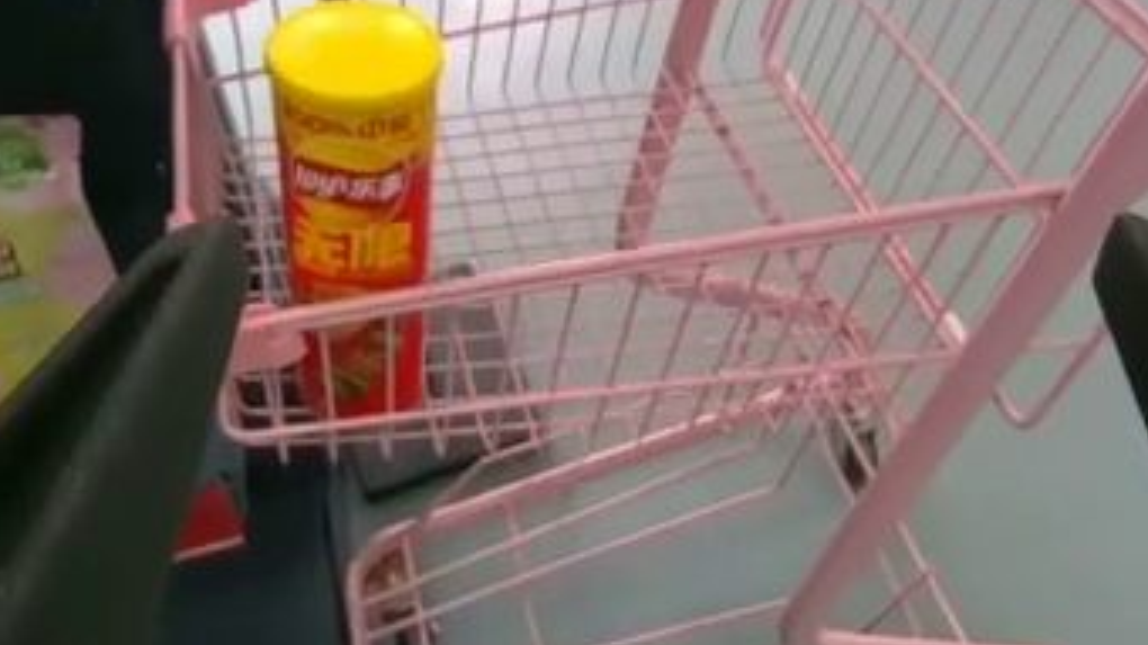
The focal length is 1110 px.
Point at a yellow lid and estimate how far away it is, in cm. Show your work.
Position in the image: (356, 48)
Edges: (268, 55), (440, 55)
Apparent size = 440 − 268 = 172 px
Physical size ≈ 6.6 cm
Distance from the camera = focal length × physical size / apparent size = 1110 × 6.6 / 172 = 42.6 cm
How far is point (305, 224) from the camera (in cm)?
46.6
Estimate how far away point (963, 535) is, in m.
1.22
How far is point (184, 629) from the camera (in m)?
1.00
